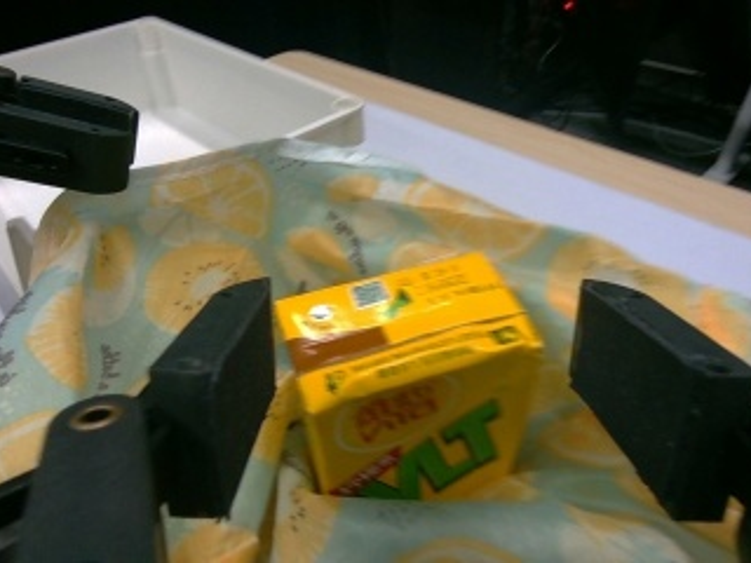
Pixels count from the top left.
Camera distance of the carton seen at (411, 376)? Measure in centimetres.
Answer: About 12.7cm from the camera.
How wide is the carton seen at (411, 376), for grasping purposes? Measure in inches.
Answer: 2.5in, roughly.
